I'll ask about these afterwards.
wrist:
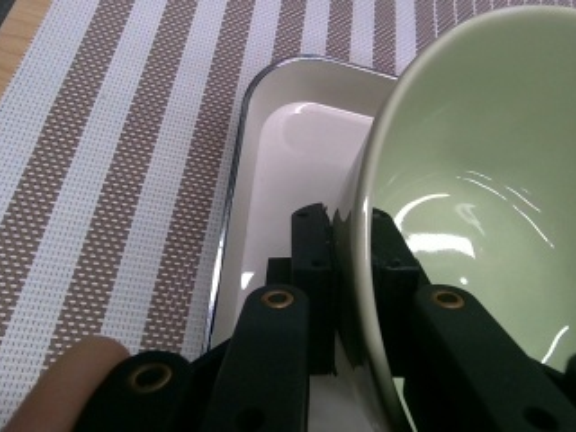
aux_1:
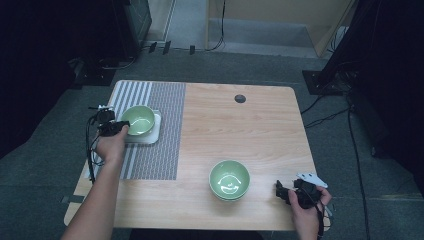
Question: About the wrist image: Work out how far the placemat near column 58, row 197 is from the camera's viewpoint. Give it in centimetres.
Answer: 12.1 centimeters

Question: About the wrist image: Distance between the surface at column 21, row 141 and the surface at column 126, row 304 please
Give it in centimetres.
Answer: 6.2 centimeters

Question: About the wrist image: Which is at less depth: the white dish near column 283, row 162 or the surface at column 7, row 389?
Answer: The surface at column 7, row 389

